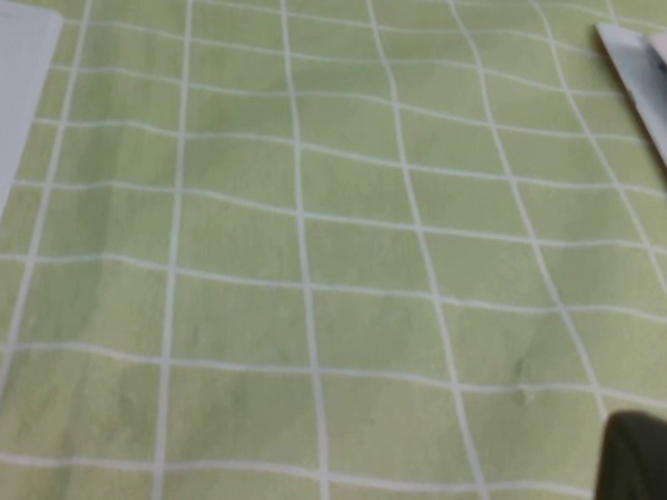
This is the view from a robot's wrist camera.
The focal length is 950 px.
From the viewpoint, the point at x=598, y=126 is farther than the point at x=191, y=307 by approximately 16 cm.
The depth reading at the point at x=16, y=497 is 26 cm.
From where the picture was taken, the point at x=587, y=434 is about 33 cm away.
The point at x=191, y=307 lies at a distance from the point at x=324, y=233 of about 7 cm.
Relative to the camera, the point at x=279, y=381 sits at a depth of 31 cm.
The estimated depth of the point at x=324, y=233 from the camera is 37 cm.
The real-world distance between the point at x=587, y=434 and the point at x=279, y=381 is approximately 11 cm.
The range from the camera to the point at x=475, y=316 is 36 cm.
